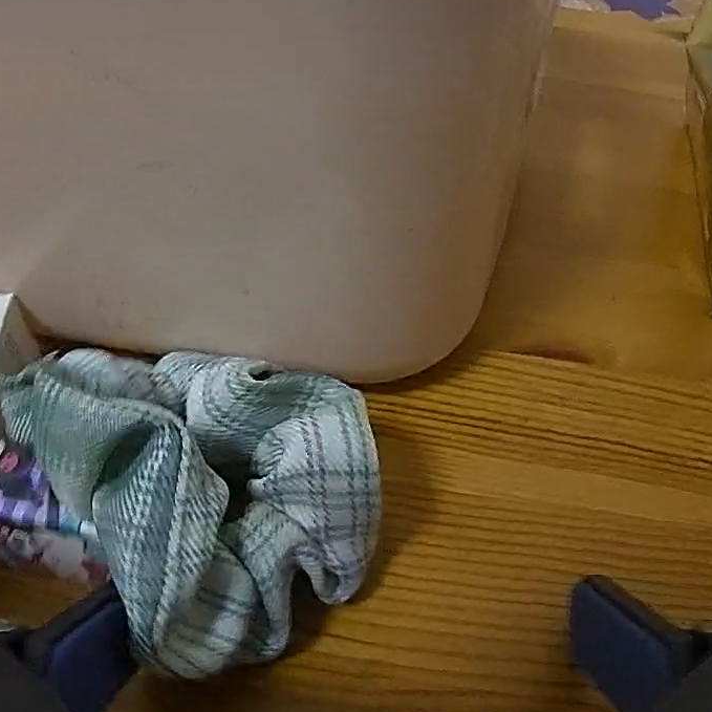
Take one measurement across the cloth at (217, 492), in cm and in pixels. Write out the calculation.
Physical span: about 5.4 cm
Edge pixels: (94, 525), (376, 451)
Span in the image = sqrt((376 - 94)^2 + (525 - 451)^2) = 292 px
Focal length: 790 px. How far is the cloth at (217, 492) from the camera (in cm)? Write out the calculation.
Depth = focal length * physical span / span in the image = 790 * 5.4 / 292 = 14.6 cm
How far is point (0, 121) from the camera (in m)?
0.141
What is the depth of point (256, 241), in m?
0.159
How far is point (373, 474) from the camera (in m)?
0.150
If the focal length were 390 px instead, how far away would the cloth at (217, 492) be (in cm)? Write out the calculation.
Depth = focal length * physical span / span in the image = 390 * 5.4 / 292 = 7.2 cm
